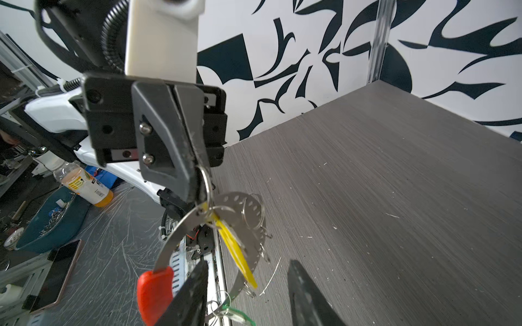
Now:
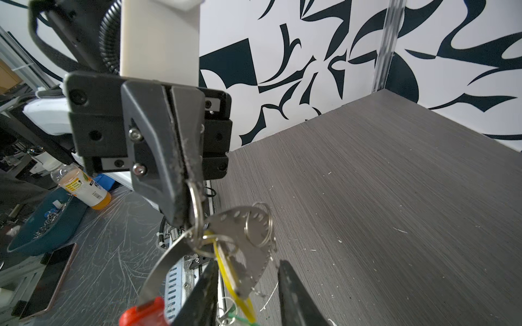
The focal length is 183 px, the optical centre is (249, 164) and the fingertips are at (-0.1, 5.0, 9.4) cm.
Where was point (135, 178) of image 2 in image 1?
[144, 167]
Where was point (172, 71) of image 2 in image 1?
[172, 69]
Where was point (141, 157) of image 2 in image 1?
[149, 148]
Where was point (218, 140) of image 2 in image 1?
[215, 132]
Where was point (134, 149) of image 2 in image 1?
[144, 141]
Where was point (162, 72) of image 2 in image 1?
[162, 70]
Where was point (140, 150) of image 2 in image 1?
[149, 142]
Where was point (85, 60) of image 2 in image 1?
[86, 55]
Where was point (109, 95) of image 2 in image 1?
[121, 94]
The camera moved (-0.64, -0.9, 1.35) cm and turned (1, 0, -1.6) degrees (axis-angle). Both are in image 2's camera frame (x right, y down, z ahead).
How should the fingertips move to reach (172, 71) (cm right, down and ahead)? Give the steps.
Match in image 1: (172, 69)
Lens distortion: small
With the camera's turn undone = (172, 69) rotated by (-1, 0, 1.6) degrees = (175, 71)
Shift in x = 175 - 172 = 3 px, too small to triangulate
Depth ≈ 12.4 cm
Right of the camera ≈ -5.2 cm
Down from the camera ≈ -6.0 cm
From the fingertips = (right, down, depth) - fingertips = (-5.2, -6.0, 12.4) - (-0.1, 5.0, 9.4) = (-5.1, -11.0, 3.0) cm
Is that point where the fingertips would close? no
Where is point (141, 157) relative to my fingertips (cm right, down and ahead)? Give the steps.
Match in image 1: (149, 148)
Lens distortion: small
With the camera's turn undone = (149, 148) rotated by (-1, 0, 1.6) degrees = (150, 148)
Shift in x = 150 - 141 = 9 px, too small to triangulate
Depth ≈ 11.2 cm
Right of the camera = (x - centre x) × depth / focal length = (141 - 249) × 11.2 / 183 = -6.6 cm
Down from the camera = (y - centre y) × depth / focal length = (157 - 164) × 11.2 / 183 = -0.4 cm
From the fingertips = (right, down, depth) - fingertips = (-6.6, -0.4, 11.2) - (-0.1, 5.0, 9.4) = (-6.5, -5.4, 1.8) cm
Is that point where the fingertips would close? no
